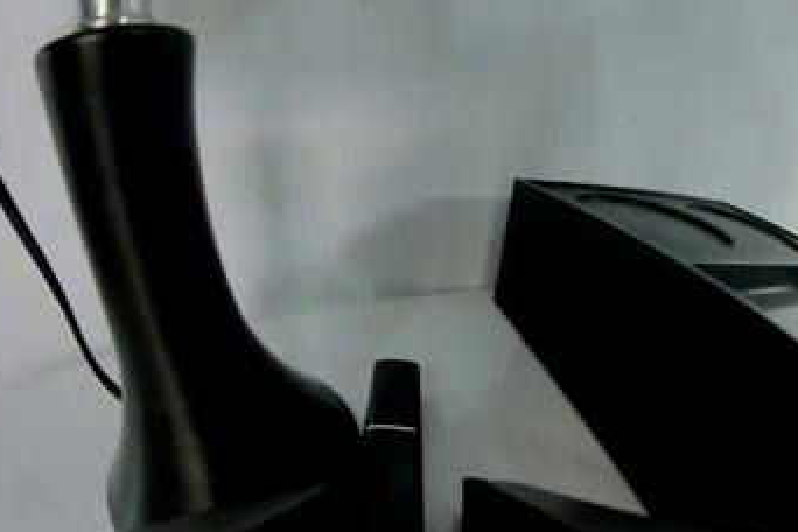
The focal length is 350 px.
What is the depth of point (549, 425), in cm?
14.1
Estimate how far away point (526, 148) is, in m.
0.201
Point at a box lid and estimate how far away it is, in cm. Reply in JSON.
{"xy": [717, 358], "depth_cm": 8.2}
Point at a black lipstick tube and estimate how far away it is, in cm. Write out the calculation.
Location: (393, 446)
Edge pixels: (362, 460), (421, 460)
Apparent size = 421 - 362 = 59 px
Real size ≈ 1.9 cm
Distance = focal length × real size / apparent size = 350 × 1.9 / 59 = 11.3 cm
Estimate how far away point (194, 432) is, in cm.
8.4
